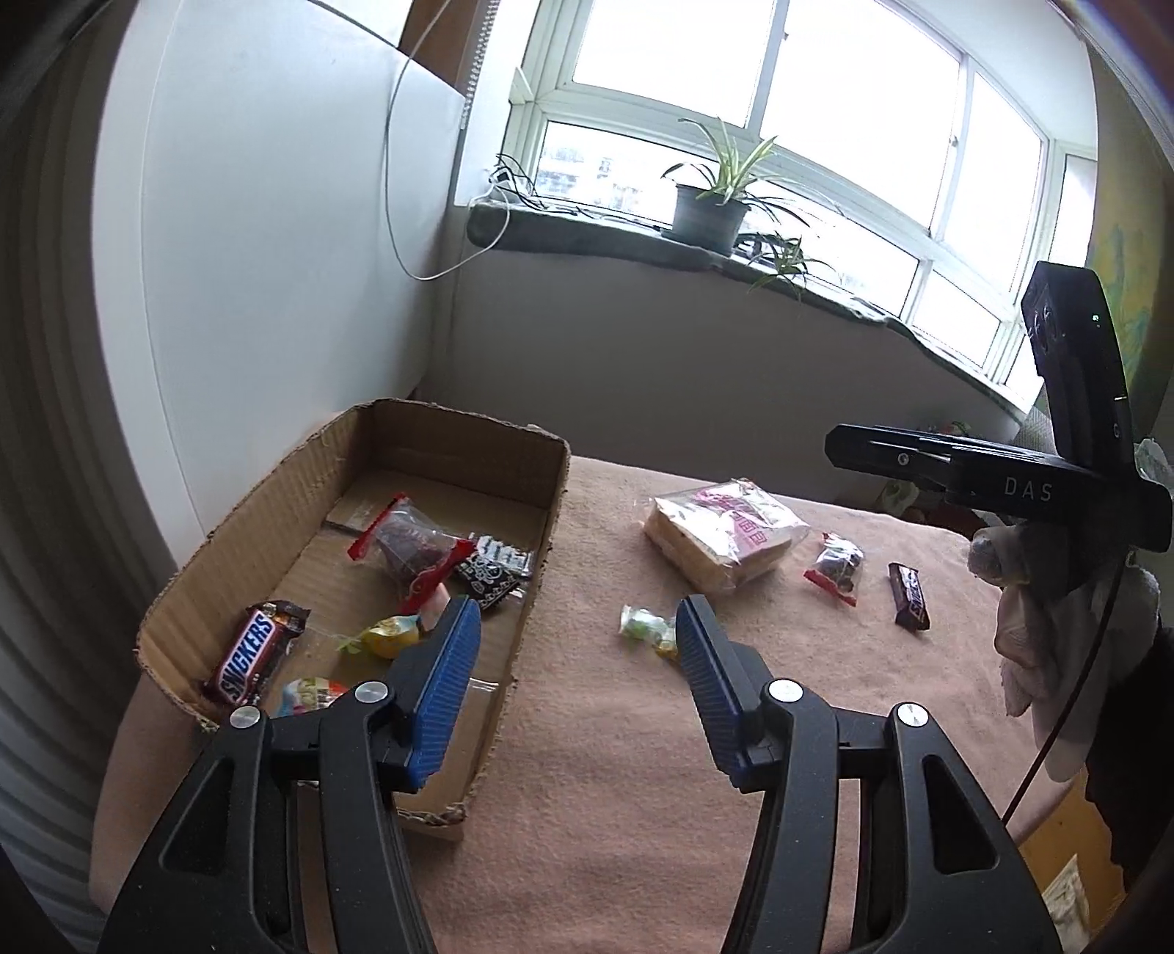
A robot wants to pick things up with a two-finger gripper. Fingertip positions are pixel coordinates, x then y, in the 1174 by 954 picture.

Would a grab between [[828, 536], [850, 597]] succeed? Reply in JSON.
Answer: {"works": false, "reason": "slips"}

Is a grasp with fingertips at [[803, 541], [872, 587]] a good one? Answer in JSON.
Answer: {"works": true}

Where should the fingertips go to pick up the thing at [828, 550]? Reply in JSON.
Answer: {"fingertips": [[805, 553], [865, 593]]}

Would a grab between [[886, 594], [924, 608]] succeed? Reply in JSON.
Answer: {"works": true}

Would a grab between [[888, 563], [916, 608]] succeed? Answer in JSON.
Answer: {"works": false, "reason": "finger_hits_object"}

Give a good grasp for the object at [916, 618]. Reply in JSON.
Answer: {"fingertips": [[877, 575], [932, 619]]}

